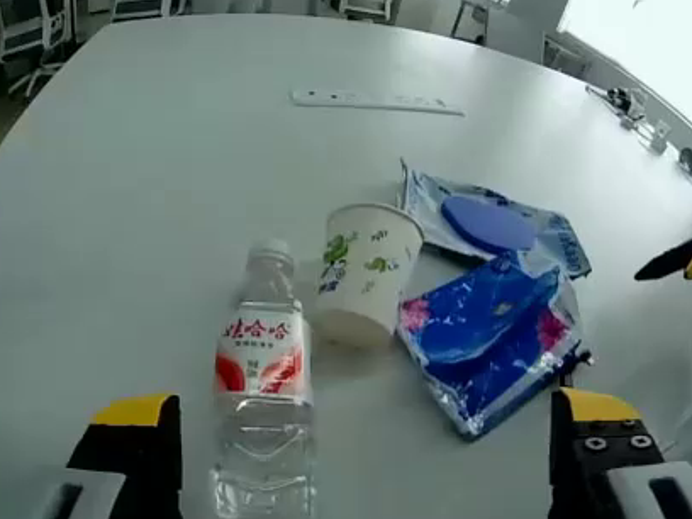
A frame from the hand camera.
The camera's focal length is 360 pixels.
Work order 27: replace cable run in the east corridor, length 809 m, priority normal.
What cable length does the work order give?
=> The work order gives a cable length of 809 m.
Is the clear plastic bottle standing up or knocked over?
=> Standing up
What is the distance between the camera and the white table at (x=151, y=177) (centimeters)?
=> 31.5
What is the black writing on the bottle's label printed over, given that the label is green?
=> The bottle's label is not green; it is white and red.
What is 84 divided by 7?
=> 12
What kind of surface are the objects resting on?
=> A white tabletop
